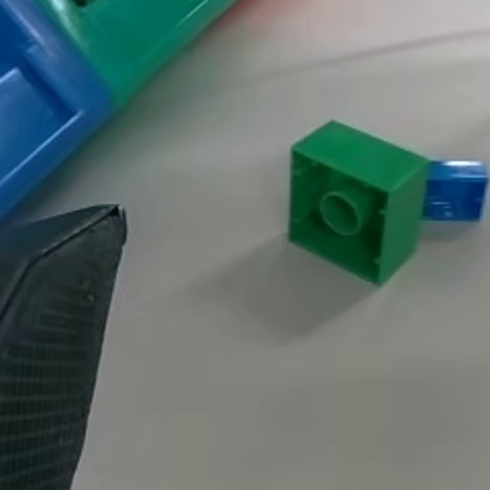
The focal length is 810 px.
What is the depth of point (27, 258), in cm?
7.7
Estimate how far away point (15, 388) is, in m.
0.068
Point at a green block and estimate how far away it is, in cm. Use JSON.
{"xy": [354, 184], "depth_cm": 21.3}
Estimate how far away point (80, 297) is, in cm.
8.6
